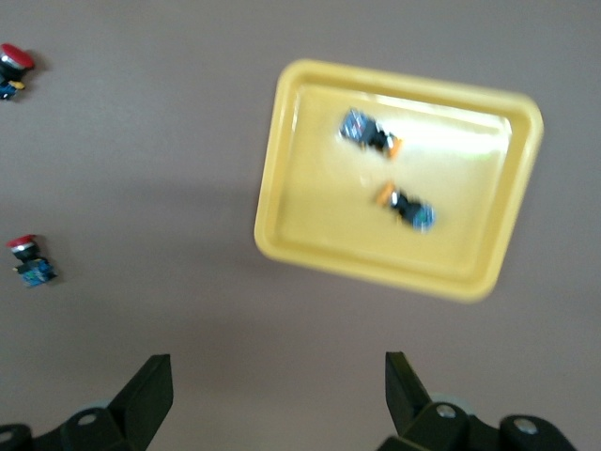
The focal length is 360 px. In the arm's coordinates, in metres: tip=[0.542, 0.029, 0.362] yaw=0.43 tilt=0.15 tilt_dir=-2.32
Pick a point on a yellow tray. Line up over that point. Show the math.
Yellow tray: pixel (470, 138)
Going straight down, the gripper lands at: (327, 225)
Offset right in the picture: about 0.188 m
Offset up in the picture: about 0.119 m
Picture right, in the arm's axes = (cos(yaw), sin(yaw)) = (cos(0.43), sin(0.43)) = (0.909, 0.417)
Picture up, in the arm's axes = (-sin(yaw), cos(yaw)) = (-0.417, 0.909)
Move = offset right * picture right + offset up * picture up = 0.188 * (0.909, 0.417) + 0.119 * (-0.417, 0.909) = (0.121, 0.187) m
Goal = tip + move = (0.542, 0.029) + (0.121, 0.187) = (0.663, 0.216) m
Length of the move = sqrt(0.121^2 + 0.187^2) = 0.223 m
Lined up before the move (within 0.02 m)? 0.223 >= 0.02, so no
